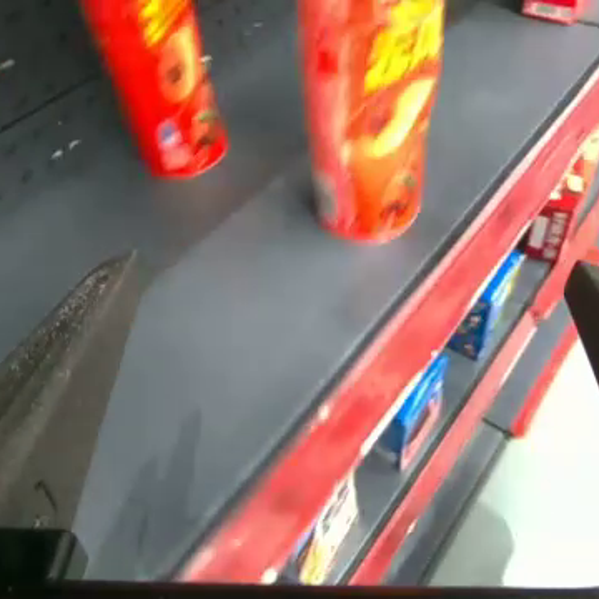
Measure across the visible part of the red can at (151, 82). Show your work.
Physical size ≈ 6.1 cm
Edges: (119, 95), (202, 62)
Size in pixels = √((202 - 119)² + (95 - 62)²) = 89 px
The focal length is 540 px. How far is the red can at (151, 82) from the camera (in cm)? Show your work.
Distance = focal length × physical size / size in pixels = 540 × 6.1 / 89 = 37.0 cm
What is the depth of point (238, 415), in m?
0.301
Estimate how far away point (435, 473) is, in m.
0.666
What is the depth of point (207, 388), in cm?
31.3
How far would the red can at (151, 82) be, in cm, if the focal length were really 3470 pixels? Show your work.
Distance = focal length × physical size / size in pixels = 3470 × 6.1 / 89 = 237.8 cm
